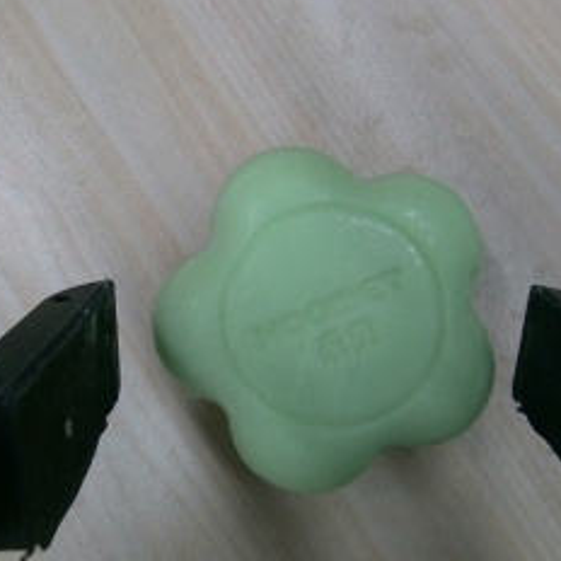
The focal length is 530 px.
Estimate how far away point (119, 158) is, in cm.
12.9
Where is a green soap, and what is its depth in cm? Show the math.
Position in the image: (320, 332)
Edge pixels: (174, 374), (480, 241)
Apparent span = sqrt((480 - 174)^2 + (374 - 241)^2) = 334 px
Real span: about 6.1 cm
Depth = focal length * real span / apparent span = 530 * 6.1 / 334 = 9.7 cm
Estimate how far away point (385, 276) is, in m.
0.091
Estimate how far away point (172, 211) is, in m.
0.129
